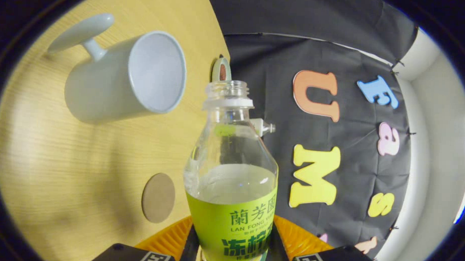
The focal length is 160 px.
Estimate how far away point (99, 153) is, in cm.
14.8
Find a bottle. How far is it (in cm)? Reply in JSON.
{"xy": [230, 173], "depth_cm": 9.0}
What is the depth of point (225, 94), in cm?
9.6
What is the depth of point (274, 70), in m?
0.715
